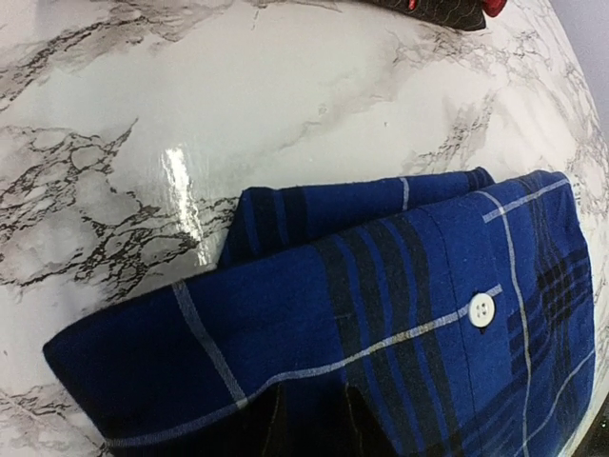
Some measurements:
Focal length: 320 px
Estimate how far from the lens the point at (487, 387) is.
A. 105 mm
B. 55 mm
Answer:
A.
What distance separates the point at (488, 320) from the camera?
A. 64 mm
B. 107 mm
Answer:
B.
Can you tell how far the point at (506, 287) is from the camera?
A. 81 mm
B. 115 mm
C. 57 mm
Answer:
B.
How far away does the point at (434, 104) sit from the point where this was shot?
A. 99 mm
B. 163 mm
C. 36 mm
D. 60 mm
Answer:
B.
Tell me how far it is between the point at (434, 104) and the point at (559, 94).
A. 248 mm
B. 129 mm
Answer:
A.
